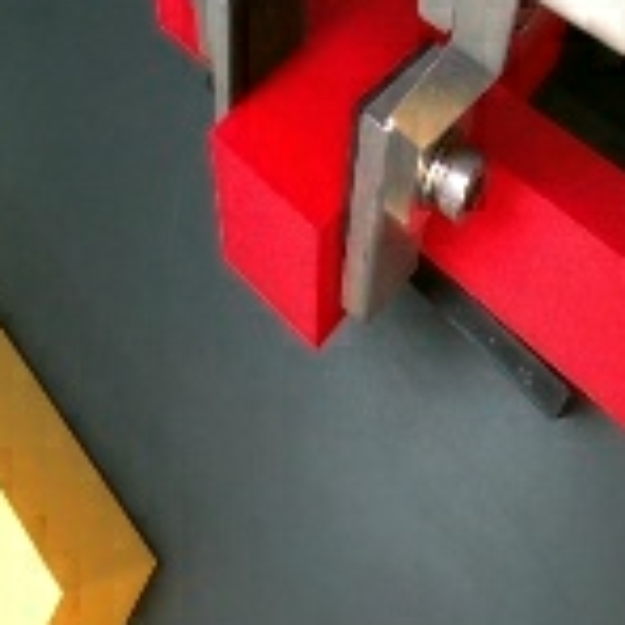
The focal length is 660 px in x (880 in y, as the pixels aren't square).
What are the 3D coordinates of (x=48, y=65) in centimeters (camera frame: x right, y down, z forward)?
(-11.9, -8.4, 29.5)

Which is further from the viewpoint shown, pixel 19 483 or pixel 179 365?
pixel 179 365

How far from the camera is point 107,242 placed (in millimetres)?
274

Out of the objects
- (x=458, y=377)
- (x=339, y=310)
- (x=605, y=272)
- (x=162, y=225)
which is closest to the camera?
(x=605, y=272)

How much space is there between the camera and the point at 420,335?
0.716 feet

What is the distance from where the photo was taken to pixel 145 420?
26.0 centimetres

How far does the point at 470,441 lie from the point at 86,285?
0.165 m

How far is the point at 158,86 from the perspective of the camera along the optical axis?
0.882ft

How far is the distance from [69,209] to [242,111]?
6.37 inches

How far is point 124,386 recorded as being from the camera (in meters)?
0.265

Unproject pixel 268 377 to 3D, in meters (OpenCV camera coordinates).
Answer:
(-0.016, 0.018, 0.240)

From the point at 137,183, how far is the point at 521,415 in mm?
163

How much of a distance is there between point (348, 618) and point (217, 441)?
68 mm

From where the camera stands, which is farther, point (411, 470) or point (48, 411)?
point (48, 411)

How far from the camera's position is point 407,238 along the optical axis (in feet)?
0.452

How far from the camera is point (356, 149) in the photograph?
12.8cm

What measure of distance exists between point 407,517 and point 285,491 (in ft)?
0.146

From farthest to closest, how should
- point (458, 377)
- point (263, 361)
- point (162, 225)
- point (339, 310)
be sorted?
point (162, 225), point (263, 361), point (458, 377), point (339, 310)

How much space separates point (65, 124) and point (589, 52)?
210 millimetres

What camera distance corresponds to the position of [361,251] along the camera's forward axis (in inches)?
5.33

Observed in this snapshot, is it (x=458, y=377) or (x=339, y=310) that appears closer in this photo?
(x=339, y=310)

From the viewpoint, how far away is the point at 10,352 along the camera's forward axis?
28.2 centimetres

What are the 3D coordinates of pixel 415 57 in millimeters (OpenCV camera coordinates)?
(20, -36, 129)
